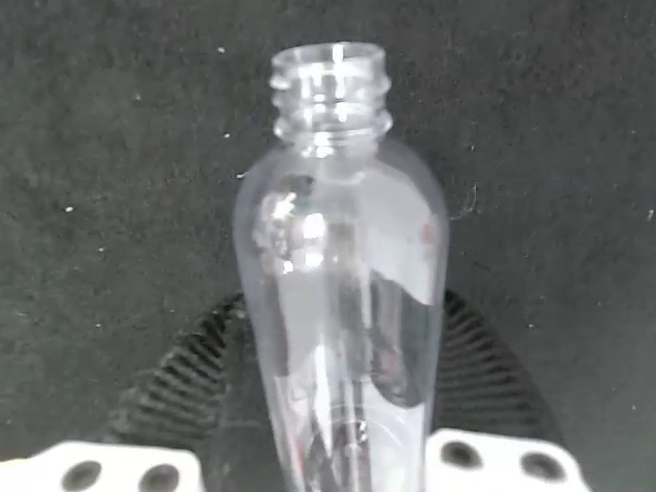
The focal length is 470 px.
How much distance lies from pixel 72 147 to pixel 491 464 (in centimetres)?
12.5

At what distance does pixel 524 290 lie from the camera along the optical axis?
158 millimetres

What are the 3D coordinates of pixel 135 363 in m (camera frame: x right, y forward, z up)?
(-0.061, 0.149, -0.037)

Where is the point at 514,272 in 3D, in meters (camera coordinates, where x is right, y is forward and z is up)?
(0.061, 0.156, -0.009)

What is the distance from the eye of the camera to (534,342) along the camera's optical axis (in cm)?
16.5

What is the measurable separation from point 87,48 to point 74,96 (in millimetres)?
13

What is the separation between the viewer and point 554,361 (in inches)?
6.61

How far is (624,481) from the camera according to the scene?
7.53 inches

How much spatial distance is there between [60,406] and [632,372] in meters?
0.198

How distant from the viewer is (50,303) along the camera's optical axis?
140 millimetres

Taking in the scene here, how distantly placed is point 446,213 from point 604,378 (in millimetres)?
90

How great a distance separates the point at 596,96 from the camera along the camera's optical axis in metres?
0.141

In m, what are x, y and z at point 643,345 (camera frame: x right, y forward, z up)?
(0.113, 0.170, -0.036)

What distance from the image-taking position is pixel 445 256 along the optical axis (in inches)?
5.91

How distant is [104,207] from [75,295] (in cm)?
2.9

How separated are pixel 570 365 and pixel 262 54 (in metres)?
0.146

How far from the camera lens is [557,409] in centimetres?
17.5

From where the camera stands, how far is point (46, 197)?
0.131m
